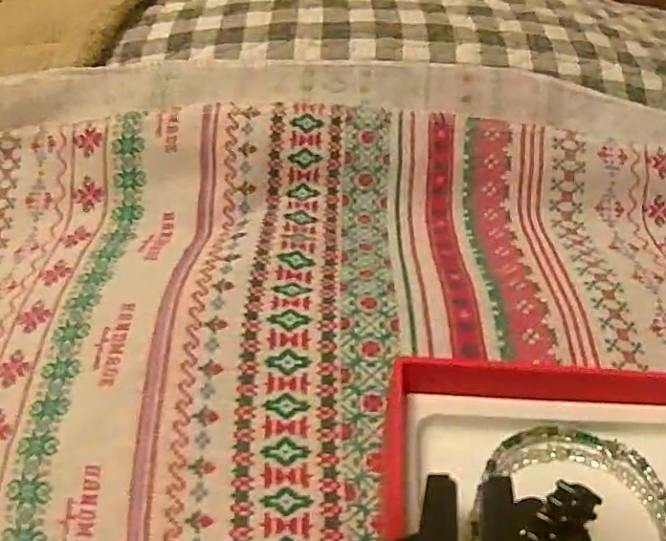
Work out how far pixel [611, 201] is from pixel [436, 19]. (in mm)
157 mm or so.
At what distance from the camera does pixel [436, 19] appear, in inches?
13.5 in from the camera.
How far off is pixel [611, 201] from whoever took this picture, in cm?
Approximately 29.0 cm.
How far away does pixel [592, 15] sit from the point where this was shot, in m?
The depth is 0.374 m.
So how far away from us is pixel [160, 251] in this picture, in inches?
Maybe 10.3 in.
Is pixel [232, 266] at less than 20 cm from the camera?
No
